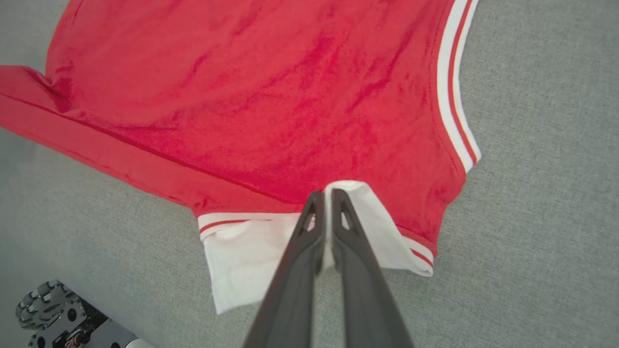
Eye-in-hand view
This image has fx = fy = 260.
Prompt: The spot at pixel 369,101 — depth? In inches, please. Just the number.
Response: 7.5

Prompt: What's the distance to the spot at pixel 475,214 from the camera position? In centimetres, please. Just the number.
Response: 16.6

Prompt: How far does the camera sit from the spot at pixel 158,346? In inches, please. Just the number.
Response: 8.2

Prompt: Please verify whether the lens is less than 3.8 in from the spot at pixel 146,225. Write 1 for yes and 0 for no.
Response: 0

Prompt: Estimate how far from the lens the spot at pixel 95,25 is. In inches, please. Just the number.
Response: 10.0

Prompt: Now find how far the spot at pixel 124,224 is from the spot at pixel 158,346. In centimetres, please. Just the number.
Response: 10.5

